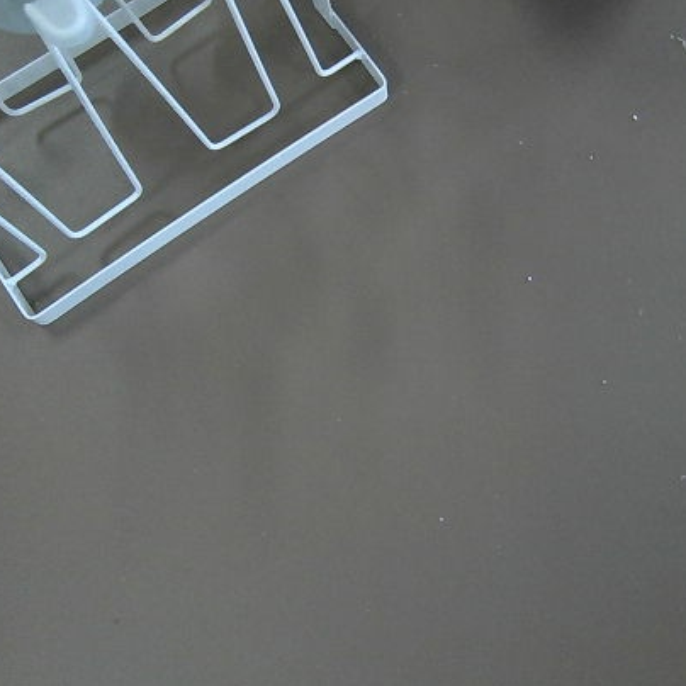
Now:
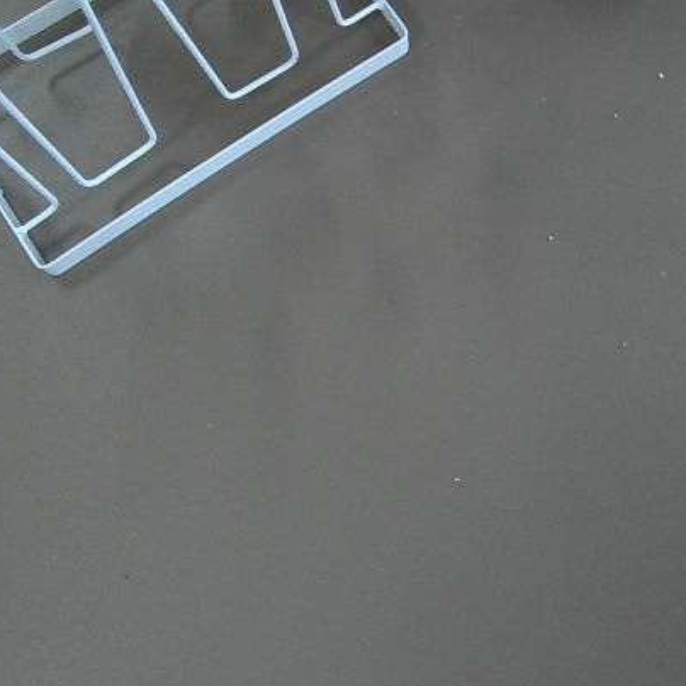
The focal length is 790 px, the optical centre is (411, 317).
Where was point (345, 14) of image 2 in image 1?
[324, 65]
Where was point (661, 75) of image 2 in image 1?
[635, 117]
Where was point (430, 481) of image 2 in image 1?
[415, 523]
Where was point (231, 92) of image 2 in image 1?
[214, 143]
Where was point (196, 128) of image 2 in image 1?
[180, 179]
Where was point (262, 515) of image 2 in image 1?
[249, 560]
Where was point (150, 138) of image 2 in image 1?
[135, 190]
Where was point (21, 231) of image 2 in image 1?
[10, 283]
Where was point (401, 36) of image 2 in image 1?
[380, 84]
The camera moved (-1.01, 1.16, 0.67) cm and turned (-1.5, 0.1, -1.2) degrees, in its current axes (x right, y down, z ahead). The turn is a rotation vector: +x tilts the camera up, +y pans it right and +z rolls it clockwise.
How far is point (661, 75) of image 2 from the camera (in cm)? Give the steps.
Match in image 1: (635, 117)
Lens distortion: small
Without the rotation = (635, 117) rotated by (1.5, -0.1, 1.2) degrees = (639, 100)
Disparity in y = 100 - 75 = 25 px
Pixels from centre = 100 - 317 = -217 px
Depth = (focal length · move down - pixels from centre · move ahead) / disparity = (790 · 1.16 - (-217) · 0.67) / 25 = (916.4 - (-145.39)) / 25 = 1061.79 / 25 = 42.5 cm
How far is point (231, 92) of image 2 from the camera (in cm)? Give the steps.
Match in image 1: (214, 143)
Lens distortion: small
Without the rotation = (214, 143) rotated by (1.5, -0.1, 1.2) degrees = (215, 117)
Disparity in y = 117 - 92 = 25 px
Pixels from centre = 117 - 317 = -200 px
Depth = (focal length · move down - pixels from centre · move ahead) / disparity = (790 · 1.16 - (-200) · 0.67) / 25 = (916.4 - (-134)) / 25 = 1050.4 / 25 = 42.0 cm
